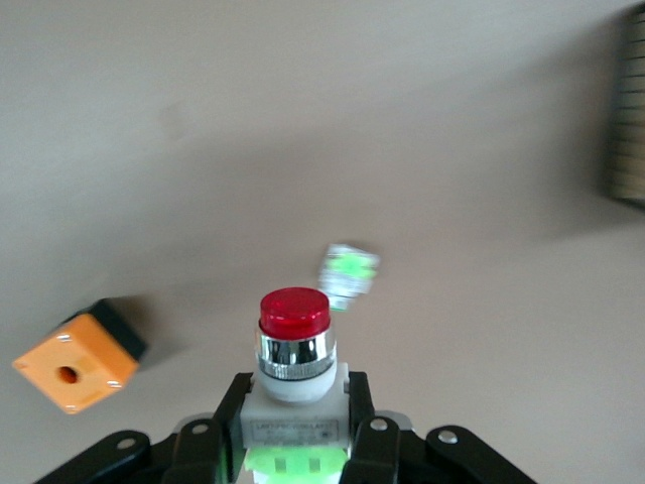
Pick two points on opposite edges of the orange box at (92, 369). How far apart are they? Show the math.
Actual span ≈ 8.1 cm
Opposite edges: (59, 327), (111, 393)
Span in the image = √((111 - 59)² + (393 - 327)²) = 84 px
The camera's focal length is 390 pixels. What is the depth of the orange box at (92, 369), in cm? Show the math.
Depth = focal length · actual span / span in the image = 390 · 8.1 / 84 = 37.6 cm
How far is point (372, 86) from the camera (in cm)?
33.2
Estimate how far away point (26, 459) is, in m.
0.507
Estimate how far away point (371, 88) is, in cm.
33.3
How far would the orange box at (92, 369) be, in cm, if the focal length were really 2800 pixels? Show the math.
Depth = focal length · actual span / span in the image = 2800 · 8.1 / 84 = 270.0 cm
